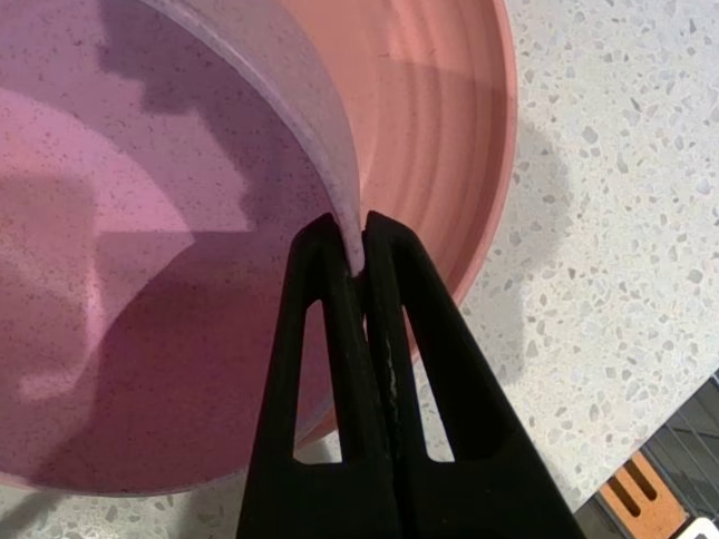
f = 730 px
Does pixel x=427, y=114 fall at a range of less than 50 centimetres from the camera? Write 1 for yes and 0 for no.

1

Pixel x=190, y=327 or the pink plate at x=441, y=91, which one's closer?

pixel x=190, y=327

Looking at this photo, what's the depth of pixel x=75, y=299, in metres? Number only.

0.180

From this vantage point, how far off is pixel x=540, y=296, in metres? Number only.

0.245

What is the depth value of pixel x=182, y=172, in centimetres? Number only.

18.1

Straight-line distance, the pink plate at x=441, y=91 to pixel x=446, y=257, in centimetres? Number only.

5.1

